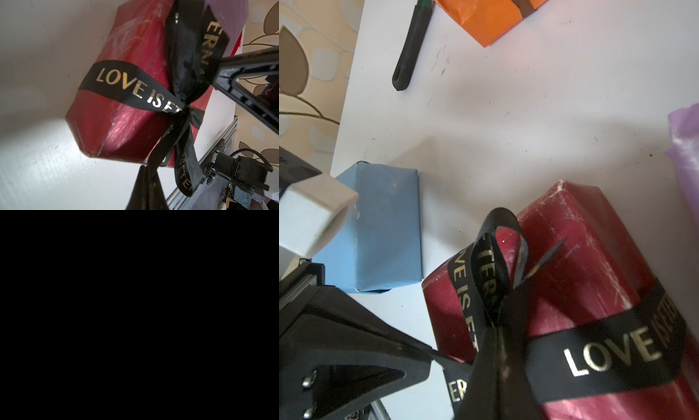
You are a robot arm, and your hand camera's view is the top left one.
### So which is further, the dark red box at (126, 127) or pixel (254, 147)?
It would be pixel (254, 147).

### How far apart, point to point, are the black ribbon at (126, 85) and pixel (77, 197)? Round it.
I get 15 cm.

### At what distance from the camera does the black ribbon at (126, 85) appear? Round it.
The black ribbon at (126, 85) sits about 8 cm away.

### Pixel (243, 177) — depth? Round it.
Pixel (243, 177) sits about 33 cm away.

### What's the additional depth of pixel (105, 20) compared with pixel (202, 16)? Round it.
My estimate is 5 cm.

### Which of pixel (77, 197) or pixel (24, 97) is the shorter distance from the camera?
That's pixel (24, 97).

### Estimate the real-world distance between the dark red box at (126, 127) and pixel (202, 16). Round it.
I get 9 cm.

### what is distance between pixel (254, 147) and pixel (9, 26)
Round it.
I get 87 cm.

